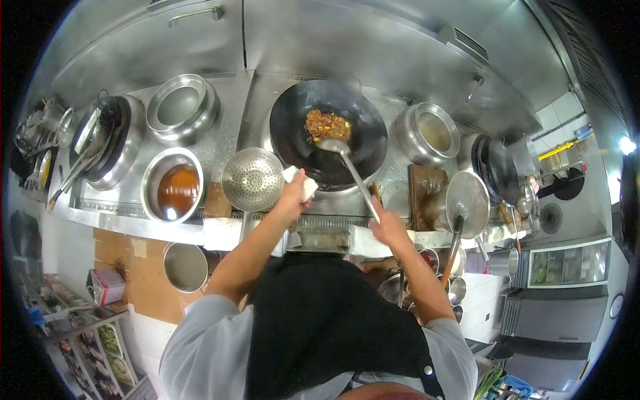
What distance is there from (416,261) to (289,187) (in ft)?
1.23

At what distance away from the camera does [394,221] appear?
0.52 m

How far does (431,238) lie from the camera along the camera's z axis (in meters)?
0.90

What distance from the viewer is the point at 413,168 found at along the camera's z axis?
981 millimetres

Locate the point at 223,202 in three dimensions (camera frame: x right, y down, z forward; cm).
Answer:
(-37.7, 0.2, 70.9)

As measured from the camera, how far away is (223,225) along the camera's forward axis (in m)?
0.69

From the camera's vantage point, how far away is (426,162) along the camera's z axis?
3.305 ft

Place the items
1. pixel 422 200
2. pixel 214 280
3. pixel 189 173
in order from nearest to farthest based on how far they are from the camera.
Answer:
pixel 214 280
pixel 189 173
pixel 422 200

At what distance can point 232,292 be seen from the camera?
41.5 centimetres

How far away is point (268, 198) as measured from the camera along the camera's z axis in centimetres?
75.8

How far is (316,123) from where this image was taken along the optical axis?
30.53 inches

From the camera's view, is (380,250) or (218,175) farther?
(380,250)

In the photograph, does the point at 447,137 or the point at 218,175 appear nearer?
the point at 218,175

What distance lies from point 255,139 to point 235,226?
0.42 meters

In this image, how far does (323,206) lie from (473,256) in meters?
1.94

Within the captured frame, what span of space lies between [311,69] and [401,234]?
36.16 inches

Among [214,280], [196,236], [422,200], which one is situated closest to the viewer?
[214,280]

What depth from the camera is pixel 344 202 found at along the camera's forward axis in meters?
1.00

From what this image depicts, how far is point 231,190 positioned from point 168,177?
1.078ft

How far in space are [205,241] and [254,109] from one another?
0.65 meters

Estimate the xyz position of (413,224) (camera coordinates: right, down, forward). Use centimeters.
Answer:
(44.2, 11.2, 93.3)

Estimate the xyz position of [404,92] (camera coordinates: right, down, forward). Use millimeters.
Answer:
(481, -654, 1033)

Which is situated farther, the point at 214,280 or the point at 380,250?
the point at 380,250
